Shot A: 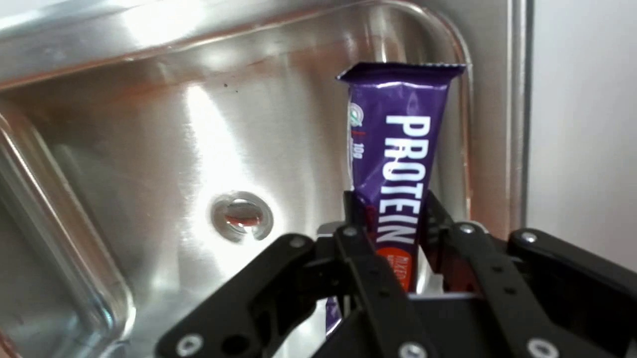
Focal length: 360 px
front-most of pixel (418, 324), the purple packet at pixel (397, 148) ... pixel (418, 324)
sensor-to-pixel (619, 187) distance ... 22 centimetres
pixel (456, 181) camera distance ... 25 centimetres
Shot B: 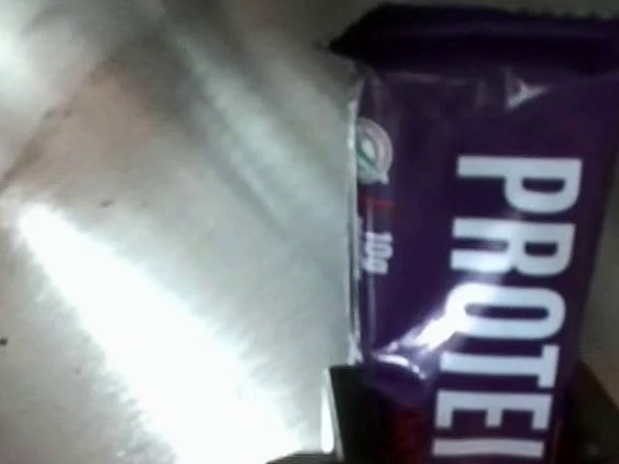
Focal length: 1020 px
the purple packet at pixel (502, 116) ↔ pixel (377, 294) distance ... 3 centimetres
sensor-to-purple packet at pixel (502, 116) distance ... 14 centimetres
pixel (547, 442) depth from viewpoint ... 15 centimetres
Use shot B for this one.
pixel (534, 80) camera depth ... 13 centimetres
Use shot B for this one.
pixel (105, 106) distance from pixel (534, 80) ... 7 centimetres
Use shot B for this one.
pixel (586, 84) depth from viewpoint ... 13 centimetres
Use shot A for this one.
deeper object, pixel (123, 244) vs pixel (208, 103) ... pixel (123, 244)
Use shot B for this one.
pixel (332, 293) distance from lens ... 17 centimetres
